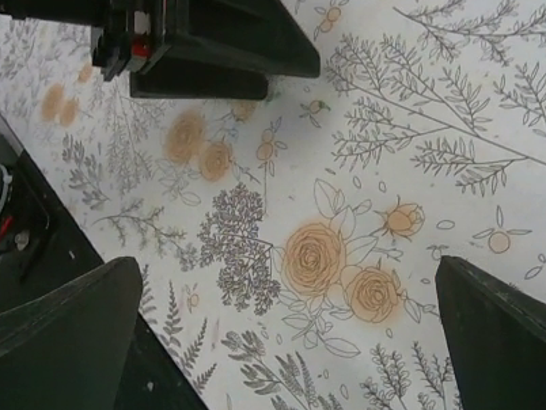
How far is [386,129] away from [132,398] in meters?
0.240

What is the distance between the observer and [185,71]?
305 mm

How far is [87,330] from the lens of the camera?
112 millimetres

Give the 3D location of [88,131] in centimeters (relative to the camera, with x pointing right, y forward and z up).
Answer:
(-15.8, 46.5, 6.4)

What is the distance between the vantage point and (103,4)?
241mm

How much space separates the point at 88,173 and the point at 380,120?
27.1 cm

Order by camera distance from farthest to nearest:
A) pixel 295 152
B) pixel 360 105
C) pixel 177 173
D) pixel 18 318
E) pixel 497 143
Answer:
pixel 177 173 > pixel 295 152 > pixel 360 105 > pixel 497 143 > pixel 18 318

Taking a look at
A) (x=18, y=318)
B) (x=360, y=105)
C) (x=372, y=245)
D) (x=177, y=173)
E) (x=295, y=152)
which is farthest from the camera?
(x=177, y=173)

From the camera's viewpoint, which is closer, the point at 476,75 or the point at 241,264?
the point at 476,75

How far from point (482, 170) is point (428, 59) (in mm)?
68

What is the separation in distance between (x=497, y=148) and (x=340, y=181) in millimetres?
83

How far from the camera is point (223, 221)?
0.335 m

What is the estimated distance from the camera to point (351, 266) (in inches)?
10.59

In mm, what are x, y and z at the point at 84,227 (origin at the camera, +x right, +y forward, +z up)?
(-151, 434, -18)

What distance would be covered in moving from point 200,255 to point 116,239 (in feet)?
0.309

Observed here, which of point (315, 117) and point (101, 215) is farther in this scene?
point (101, 215)

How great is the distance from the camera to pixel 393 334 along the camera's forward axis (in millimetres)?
247

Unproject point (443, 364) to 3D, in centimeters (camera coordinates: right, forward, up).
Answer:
(7.4, 22.9, -6.9)

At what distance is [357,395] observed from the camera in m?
0.251

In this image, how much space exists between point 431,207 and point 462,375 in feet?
0.432

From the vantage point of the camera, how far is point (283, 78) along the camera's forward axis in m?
0.330

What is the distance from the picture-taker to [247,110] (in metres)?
0.344

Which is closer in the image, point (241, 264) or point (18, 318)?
point (18, 318)
